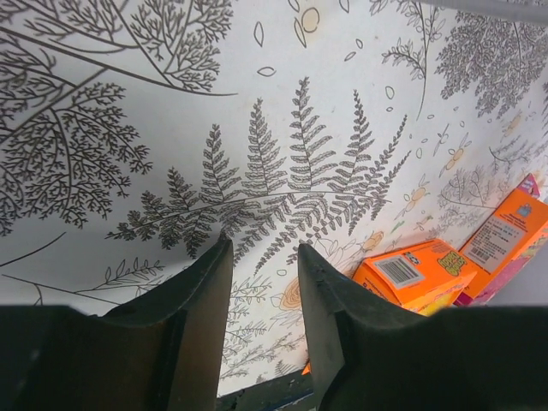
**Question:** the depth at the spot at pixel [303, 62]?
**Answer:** approximately 0.117 m

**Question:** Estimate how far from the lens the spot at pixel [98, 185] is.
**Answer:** approximately 0.104 m

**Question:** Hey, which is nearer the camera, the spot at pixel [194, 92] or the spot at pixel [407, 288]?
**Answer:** the spot at pixel [194, 92]

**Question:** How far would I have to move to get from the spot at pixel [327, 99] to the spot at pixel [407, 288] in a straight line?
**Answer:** approximately 0.153 m

